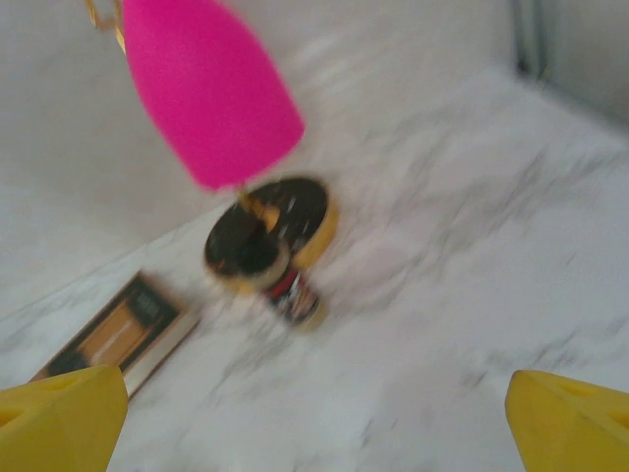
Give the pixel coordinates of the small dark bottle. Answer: (293, 290)
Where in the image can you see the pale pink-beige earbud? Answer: Not in view
